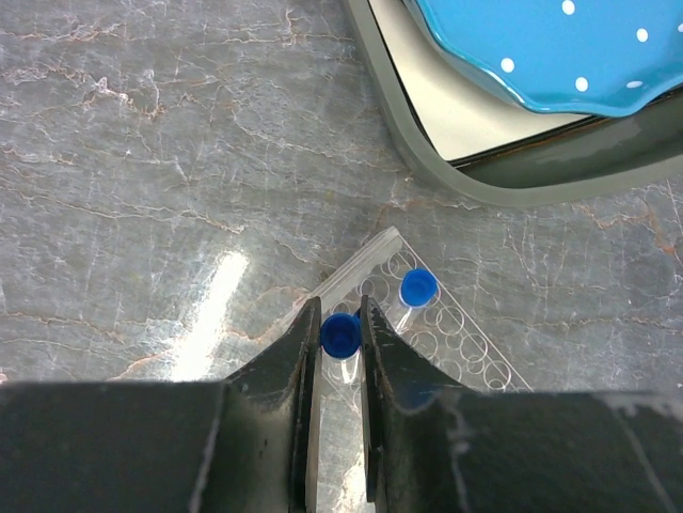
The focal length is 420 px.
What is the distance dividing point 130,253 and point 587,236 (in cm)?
27.2

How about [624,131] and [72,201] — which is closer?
[72,201]

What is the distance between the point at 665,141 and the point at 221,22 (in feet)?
0.912

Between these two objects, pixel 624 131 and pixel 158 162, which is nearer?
pixel 158 162

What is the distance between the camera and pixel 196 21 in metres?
0.238

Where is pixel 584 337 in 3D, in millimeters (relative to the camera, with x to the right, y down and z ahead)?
(147, 49, 258)

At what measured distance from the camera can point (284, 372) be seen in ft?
0.278

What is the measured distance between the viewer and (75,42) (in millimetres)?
229

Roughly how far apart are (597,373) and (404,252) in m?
0.144

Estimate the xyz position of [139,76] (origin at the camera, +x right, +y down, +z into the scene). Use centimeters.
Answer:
(-11.7, -10.2, 23.2)

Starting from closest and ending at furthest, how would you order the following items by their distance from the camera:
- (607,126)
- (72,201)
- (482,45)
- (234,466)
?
1. (234,466)
2. (482,45)
3. (72,201)
4. (607,126)

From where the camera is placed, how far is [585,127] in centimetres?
24.7

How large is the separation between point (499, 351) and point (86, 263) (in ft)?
0.785

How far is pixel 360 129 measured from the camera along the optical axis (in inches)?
9.72

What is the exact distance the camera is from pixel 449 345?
0.246 metres

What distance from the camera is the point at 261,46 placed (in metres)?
0.242

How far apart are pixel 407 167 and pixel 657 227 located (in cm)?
17.2

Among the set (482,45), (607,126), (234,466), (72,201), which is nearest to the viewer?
(234,466)

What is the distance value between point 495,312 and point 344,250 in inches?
3.89

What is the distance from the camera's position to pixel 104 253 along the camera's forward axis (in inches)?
8.83

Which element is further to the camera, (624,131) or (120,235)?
(624,131)

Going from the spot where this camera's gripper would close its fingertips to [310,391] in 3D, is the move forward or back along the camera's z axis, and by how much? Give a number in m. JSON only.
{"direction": "back", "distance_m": 0.067}

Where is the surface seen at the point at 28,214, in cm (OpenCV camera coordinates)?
(-17.0, -2.4, 22.1)

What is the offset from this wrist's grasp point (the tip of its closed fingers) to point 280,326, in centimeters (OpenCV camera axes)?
(-3.6, 1.9, 8.5)

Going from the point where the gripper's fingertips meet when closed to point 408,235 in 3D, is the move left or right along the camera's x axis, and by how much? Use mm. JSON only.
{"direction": "right", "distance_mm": 38}

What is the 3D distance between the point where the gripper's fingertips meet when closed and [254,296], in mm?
98

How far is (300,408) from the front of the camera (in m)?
0.069
